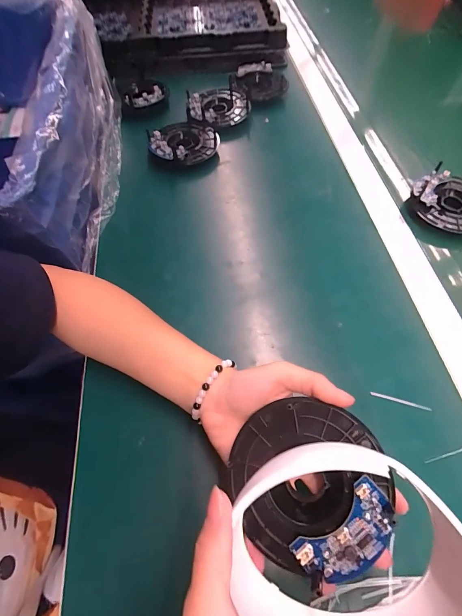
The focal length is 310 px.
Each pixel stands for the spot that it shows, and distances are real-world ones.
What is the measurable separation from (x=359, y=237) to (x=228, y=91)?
369 millimetres

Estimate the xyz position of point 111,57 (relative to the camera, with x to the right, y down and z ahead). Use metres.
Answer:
(-0.227, -0.474, 0.595)

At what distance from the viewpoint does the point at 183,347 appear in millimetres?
264

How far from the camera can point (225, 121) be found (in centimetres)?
49.5

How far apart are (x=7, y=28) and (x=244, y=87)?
0.377m

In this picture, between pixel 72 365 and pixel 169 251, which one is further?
pixel 72 365

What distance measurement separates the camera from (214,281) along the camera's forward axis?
1.174 feet

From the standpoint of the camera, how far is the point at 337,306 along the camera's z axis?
33.5 centimetres

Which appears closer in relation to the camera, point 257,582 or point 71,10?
point 257,582

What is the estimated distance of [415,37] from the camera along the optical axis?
897mm

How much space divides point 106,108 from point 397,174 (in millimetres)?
429

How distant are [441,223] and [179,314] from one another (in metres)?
0.335

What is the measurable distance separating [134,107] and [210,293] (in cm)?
37.3

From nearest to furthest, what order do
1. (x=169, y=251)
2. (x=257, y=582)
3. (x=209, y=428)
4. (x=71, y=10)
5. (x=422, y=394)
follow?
(x=257, y=582) < (x=209, y=428) < (x=422, y=394) < (x=169, y=251) < (x=71, y=10)

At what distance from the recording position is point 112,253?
15.03 inches

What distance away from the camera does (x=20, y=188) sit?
274mm

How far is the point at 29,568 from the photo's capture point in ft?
0.791

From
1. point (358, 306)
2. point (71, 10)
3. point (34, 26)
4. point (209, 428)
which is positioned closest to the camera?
point (209, 428)

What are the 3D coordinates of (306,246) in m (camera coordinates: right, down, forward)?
(0.090, -0.074, 0.375)

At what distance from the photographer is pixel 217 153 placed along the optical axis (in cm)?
47.1

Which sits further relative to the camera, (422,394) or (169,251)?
(169,251)

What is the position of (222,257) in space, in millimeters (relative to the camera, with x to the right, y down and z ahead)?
(-10, -60, 373)

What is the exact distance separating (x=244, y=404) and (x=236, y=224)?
248 millimetres
